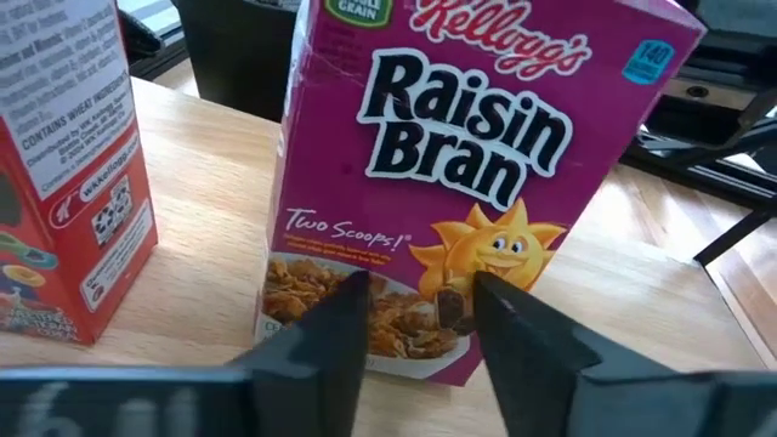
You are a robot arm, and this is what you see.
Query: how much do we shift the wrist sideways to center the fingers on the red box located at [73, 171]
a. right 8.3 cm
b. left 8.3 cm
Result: b
